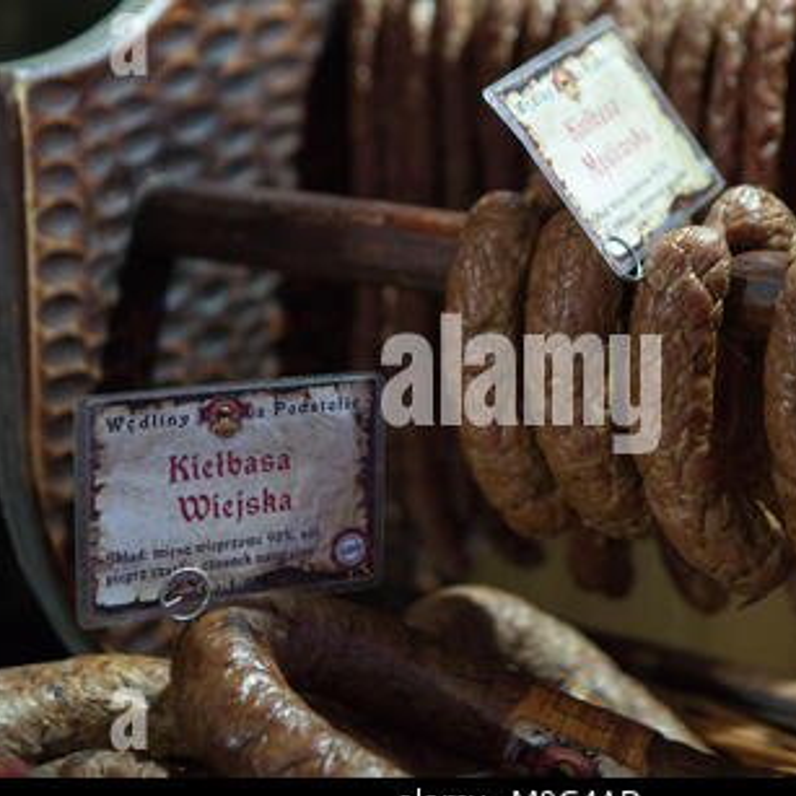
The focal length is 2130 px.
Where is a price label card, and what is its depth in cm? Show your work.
Location: (226, 493)
Endpoints: (76, 530), (382, 457)
Apparent size = √((382 − 76)² + (530 − 457)²) = 315 px
Physical size ≈ 10.3 cm
Distance from the camera = focal length × physical size ÷ apparent size = 2130 × 10.3 ÷ 315 = 69.6 cm
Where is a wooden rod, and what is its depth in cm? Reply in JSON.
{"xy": [431, 252], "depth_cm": 75.6}
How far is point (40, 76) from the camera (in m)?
0.81
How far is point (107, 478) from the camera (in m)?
0.68
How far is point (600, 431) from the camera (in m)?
0.70
